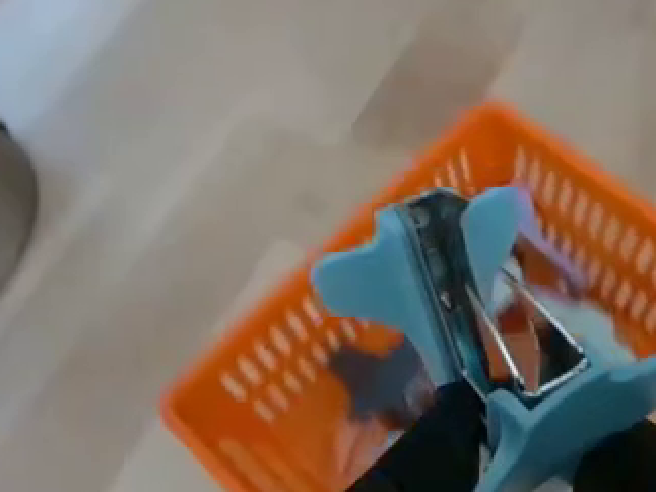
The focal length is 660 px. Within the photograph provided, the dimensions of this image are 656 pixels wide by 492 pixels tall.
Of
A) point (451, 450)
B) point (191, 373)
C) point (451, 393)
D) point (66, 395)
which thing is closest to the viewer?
point (451, 450)

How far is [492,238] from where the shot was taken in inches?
4.29

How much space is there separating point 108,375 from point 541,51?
9.40 inches

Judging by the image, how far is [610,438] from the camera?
77 millimetres

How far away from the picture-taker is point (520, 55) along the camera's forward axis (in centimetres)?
31.1

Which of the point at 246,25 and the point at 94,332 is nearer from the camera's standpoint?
the point at 94,332

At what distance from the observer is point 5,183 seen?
308 millimetres

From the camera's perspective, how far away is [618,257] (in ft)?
0.724

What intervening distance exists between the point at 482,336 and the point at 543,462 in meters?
0.025

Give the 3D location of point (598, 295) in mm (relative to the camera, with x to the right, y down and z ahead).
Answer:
(104, 19, 240)

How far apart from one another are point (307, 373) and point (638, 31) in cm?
22.6

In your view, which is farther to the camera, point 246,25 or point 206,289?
point 246,25

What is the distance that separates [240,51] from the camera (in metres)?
0.345

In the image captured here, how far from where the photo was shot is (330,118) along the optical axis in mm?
315

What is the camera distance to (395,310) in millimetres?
114

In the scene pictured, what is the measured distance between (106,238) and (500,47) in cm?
20.0

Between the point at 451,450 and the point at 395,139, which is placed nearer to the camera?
the point at 451,450

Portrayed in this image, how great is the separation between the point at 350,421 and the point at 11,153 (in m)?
0.194

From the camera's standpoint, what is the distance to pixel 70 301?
29.6 cm

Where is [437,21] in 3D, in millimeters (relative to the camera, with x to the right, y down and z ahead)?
(55, -111, 331)

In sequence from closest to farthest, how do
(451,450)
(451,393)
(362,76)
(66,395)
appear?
(451,450)
(451,393)
(66,395)
(362,76)

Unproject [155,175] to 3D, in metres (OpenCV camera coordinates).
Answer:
(-0.075, -0.031, 0.319)

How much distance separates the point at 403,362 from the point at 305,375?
0.118 feet
